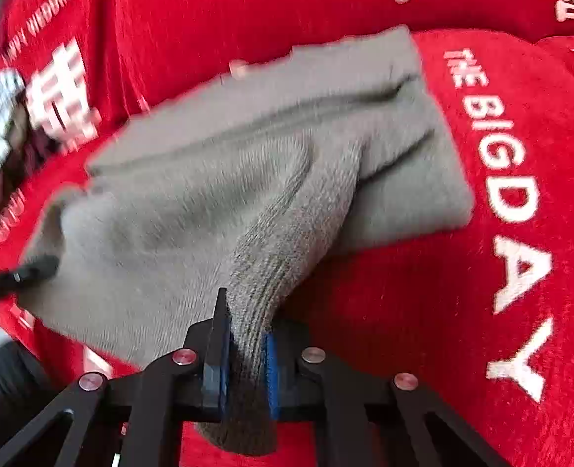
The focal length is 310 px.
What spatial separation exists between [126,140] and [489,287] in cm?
42.5

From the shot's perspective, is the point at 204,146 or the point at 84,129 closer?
the point at 204,146

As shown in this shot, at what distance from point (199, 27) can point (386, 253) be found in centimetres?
46.9

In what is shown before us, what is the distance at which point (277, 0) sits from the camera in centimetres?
35.1

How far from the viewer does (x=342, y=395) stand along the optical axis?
6.6cm

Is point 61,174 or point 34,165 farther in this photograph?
point 34,165

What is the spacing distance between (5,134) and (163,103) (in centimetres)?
55.5

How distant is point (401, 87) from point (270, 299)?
19.6 cm

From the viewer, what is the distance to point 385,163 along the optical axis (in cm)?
16.6

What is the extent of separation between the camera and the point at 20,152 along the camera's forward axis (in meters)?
0.61

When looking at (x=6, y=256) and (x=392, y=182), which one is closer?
(x=392, y=182)

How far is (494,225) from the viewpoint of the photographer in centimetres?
13.1

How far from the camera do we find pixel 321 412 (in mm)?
64

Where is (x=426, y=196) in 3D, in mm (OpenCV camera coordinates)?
(75, -19, 149)

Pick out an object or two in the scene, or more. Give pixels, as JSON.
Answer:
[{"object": "red blanket", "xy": [524, 328]}]

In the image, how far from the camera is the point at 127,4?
39.9 cm

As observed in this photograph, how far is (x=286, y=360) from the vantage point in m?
0.08

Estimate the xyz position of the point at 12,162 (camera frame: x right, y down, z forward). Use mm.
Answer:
(-796, -206, 601)
